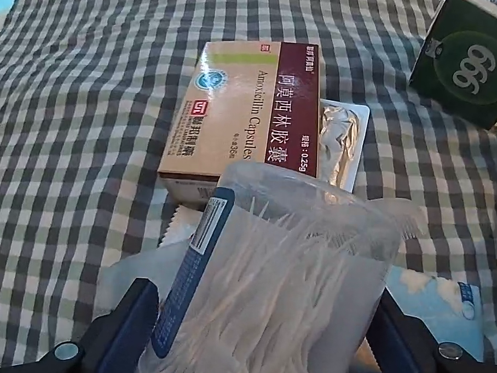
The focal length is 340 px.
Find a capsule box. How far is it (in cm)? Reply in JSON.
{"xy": [248, 117], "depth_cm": 16.4}
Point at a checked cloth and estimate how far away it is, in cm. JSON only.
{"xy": [40, 128], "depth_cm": 20.4}
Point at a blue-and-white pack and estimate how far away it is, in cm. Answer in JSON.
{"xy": [445, 303], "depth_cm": 13.1}
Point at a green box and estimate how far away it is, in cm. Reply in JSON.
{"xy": [478, 62], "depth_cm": 17.2}
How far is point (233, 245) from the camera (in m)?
0.099
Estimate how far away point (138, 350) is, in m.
0.085
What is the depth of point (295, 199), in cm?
10.3
